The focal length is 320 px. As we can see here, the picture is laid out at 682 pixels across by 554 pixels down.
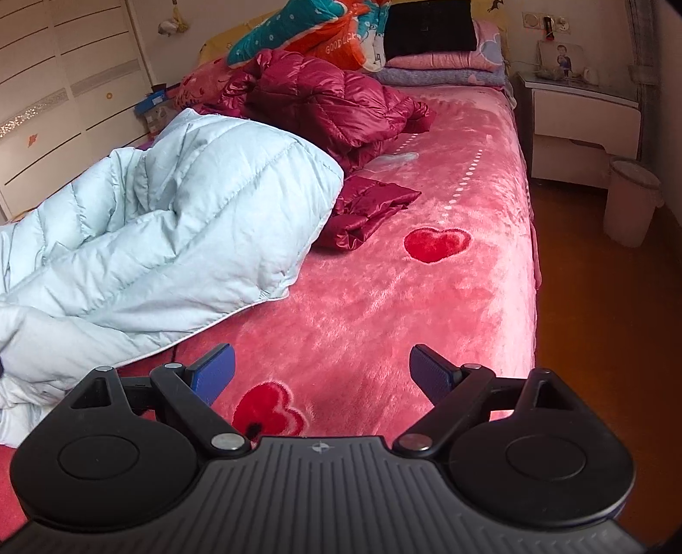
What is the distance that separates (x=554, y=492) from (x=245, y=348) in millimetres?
208

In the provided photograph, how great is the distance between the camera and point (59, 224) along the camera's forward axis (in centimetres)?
18.3

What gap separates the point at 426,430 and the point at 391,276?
0.614 feet

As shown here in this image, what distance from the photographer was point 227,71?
1.180 meters

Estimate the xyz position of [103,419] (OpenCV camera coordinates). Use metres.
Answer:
(-0.053, 0.032, 0.051)

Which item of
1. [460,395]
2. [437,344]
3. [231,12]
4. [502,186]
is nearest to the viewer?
[460,395]

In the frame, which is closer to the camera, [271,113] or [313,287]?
[313,287]

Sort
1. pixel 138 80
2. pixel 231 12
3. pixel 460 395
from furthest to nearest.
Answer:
pixel 138 80 > pixel 231 12 > pixel 460 395

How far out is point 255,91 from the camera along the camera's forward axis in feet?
1.074

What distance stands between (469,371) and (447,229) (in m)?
0.209

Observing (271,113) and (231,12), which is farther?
(231,12)

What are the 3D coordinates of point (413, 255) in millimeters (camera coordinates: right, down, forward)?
(60, -18, 259)

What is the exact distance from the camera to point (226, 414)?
6.87 inches

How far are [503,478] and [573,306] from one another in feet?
2.853

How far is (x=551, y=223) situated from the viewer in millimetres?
953

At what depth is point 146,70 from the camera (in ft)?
6.254

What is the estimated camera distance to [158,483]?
39 mm

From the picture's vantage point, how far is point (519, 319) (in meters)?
0.196

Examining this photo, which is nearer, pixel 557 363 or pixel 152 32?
pixel 557 363

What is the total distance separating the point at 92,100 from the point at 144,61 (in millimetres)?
609

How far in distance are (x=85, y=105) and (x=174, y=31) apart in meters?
0.867

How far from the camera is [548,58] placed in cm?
94.3

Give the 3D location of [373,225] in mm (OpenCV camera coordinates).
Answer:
(29, -46, 282)
